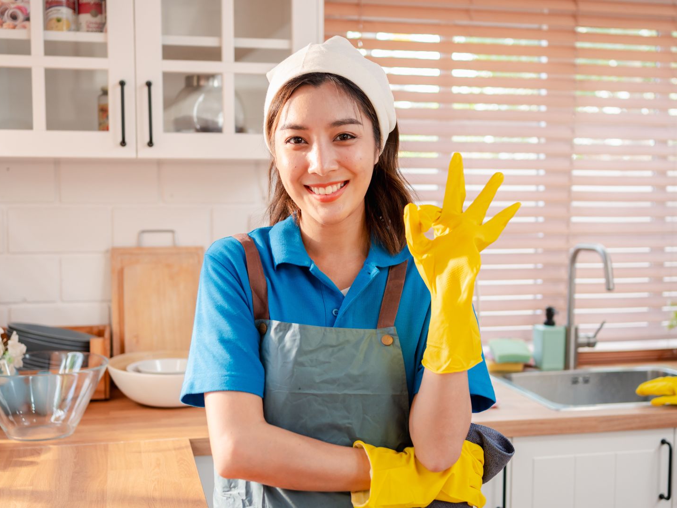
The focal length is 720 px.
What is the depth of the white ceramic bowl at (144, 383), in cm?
193.8
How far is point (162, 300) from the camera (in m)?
2.21
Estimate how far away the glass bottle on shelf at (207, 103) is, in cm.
197.4
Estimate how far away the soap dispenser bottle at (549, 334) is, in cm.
244.1
